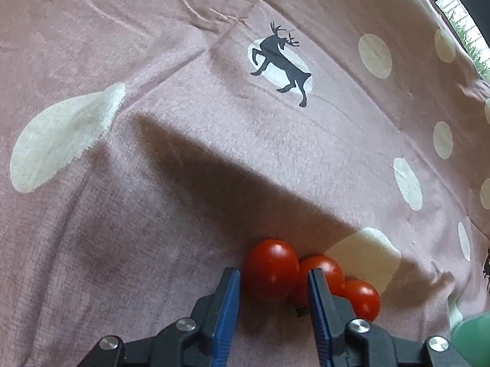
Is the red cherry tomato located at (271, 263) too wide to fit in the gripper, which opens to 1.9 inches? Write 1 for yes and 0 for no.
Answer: 0
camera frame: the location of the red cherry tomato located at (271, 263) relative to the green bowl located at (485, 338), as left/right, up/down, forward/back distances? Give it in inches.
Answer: 7.7 inches to the left, 3.8 inches up, 2.0 inches back
